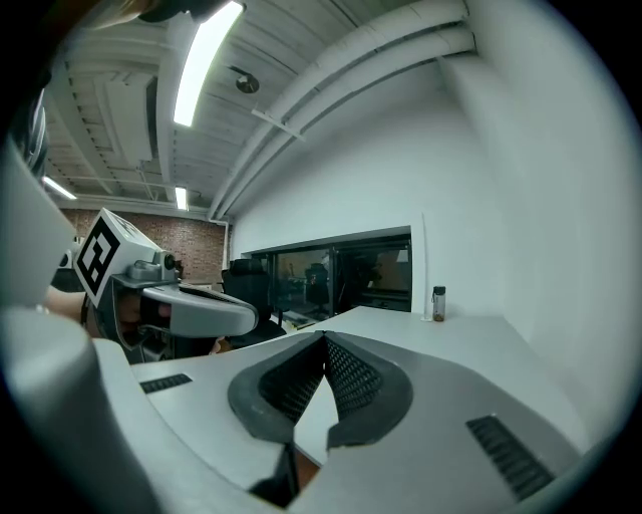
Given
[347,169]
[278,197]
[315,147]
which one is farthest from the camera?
[278,197]

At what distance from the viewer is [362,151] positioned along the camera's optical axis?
4.058 ft

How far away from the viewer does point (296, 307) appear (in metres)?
2.415

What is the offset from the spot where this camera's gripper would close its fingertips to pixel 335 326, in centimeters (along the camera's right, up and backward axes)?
(6.6, -30.8, -66.4)

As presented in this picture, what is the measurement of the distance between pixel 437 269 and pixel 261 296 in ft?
5.403

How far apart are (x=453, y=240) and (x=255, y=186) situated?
3228 mm

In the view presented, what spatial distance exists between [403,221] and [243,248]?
3.228 metres

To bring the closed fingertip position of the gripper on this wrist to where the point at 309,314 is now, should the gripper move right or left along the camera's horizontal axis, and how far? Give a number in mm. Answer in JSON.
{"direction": "left", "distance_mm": 218}

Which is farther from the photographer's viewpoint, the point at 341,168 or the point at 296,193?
the point at 296,193

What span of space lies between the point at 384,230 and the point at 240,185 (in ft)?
7.862

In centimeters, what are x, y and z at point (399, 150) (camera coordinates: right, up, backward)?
(60.7, 88.0, -100.3)

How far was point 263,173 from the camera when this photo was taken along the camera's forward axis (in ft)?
7.753

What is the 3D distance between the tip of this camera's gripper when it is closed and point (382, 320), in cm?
86.0

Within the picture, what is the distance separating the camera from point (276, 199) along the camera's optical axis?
2.255 metres

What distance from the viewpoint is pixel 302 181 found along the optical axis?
1.814 metres

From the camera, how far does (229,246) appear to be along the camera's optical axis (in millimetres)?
3920

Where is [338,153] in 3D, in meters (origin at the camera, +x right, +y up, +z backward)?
(0.150, 1.132, -1.433)

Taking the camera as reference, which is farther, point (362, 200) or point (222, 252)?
point (222, 252)

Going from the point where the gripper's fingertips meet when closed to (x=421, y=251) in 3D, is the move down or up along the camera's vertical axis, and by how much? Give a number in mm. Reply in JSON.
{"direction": "up", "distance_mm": 103}

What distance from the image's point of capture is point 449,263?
31.29 inches

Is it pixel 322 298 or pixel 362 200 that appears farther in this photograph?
pixel 322 298

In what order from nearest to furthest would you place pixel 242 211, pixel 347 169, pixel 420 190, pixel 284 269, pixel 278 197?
1. pixel 420 190
2. pixel 347 169
3. pixel 278 197
4. pixel 284 269
5. pixel 242 211

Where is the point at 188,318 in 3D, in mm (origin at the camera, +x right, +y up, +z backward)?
(-106, -47, -91)

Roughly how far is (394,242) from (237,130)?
2536 mm

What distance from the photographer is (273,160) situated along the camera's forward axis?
1.993 m

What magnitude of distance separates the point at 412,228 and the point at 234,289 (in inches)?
67.24

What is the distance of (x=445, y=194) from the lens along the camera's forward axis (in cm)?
80.3
